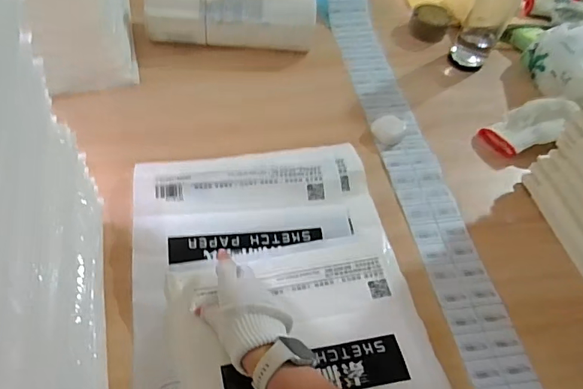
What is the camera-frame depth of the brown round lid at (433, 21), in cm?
87.8
